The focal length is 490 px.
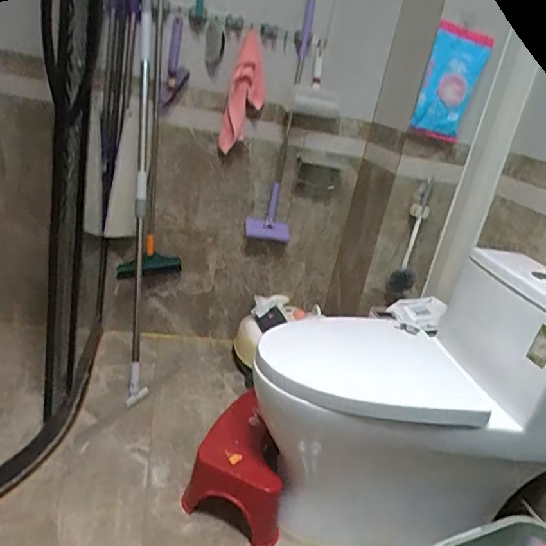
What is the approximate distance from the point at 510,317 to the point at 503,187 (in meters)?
0.375

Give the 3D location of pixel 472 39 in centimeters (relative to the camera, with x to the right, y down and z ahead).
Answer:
(52.2, -61.1, 129.1)

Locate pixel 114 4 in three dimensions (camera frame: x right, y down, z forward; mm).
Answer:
(-368, -623, 1147)

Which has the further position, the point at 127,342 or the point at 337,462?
the point at 127,342

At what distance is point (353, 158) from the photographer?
1640 millimetres

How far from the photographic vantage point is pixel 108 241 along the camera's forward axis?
1.554 m

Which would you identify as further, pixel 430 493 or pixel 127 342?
pixel 127 342

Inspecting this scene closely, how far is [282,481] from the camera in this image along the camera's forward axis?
1142mm

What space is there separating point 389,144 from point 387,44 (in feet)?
0.992

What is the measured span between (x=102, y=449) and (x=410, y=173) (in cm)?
113.5

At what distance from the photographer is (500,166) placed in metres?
1.421

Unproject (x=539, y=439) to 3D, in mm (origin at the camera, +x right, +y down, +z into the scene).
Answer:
(557, 348, 1030)

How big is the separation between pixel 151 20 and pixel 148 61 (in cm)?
9.6

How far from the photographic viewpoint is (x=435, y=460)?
3.518 ft

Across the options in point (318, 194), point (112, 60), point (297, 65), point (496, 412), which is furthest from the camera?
point (318, 194)

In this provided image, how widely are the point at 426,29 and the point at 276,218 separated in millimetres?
731

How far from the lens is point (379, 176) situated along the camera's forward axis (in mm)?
1700

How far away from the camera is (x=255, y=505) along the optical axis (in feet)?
3.722

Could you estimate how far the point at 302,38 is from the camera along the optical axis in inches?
56.65

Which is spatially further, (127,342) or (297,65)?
(127,342)

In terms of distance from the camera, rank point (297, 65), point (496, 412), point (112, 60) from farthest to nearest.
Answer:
point (297, 65)
point (112, 60)
point (496, 412)

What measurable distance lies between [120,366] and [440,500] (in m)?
1.089

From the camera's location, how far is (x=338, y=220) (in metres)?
1.750
